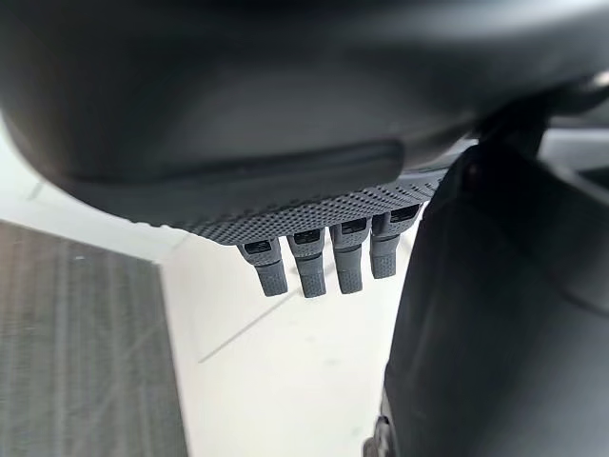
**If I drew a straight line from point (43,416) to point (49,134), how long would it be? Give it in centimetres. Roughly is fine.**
78cm

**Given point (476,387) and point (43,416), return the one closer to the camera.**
point (476,387)

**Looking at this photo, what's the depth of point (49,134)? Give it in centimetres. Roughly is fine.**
5cm

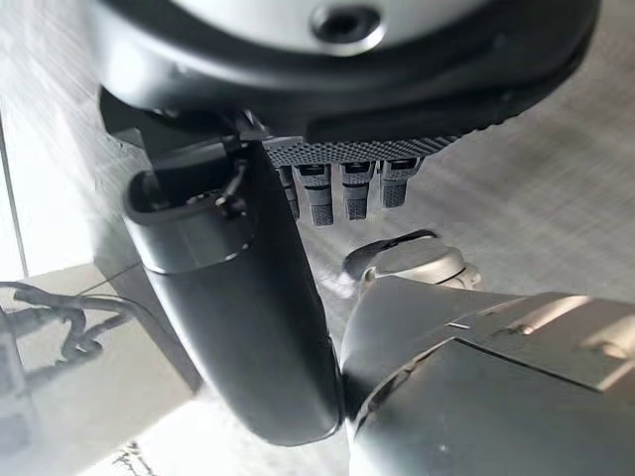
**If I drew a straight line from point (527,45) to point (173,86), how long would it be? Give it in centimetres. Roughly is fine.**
6cm

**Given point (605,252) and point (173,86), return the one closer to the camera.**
point (173,86)

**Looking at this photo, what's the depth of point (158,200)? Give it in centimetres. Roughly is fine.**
6cm

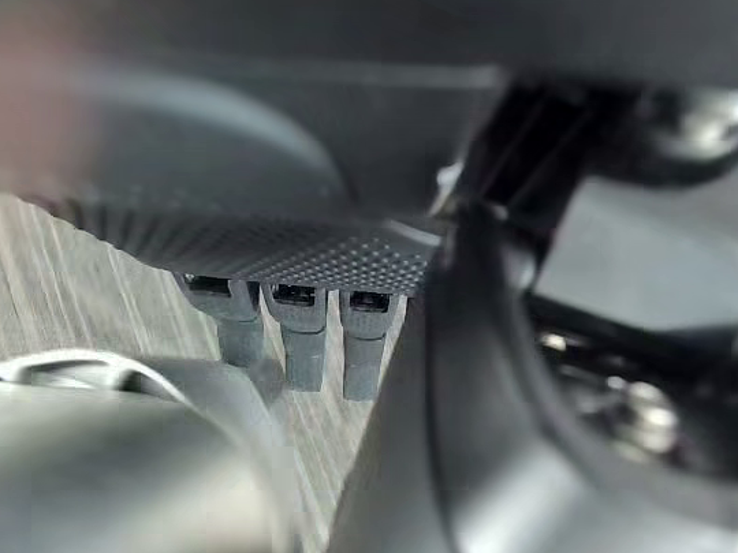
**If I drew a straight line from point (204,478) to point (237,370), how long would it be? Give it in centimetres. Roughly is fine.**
4cm

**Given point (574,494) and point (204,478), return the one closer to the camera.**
point (574,494)

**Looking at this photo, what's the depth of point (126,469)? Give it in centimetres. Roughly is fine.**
11cm

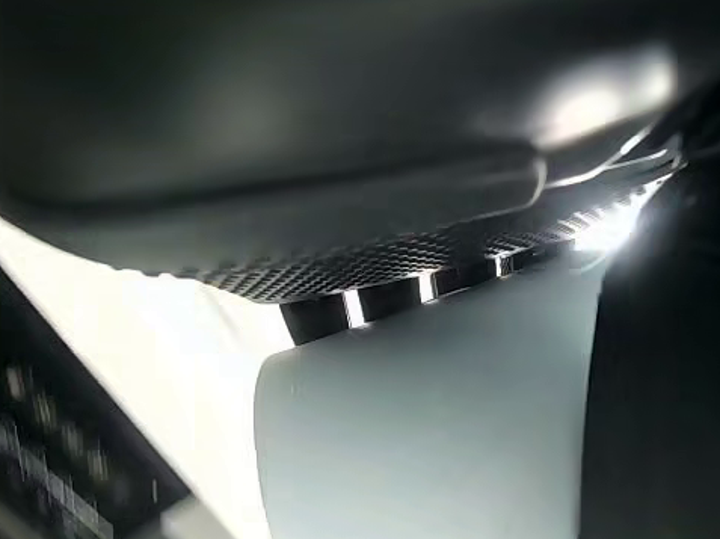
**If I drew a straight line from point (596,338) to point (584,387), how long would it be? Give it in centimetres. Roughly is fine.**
1cm

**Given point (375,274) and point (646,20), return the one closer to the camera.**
point (646,20)

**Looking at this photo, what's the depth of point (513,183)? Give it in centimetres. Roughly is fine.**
6cm

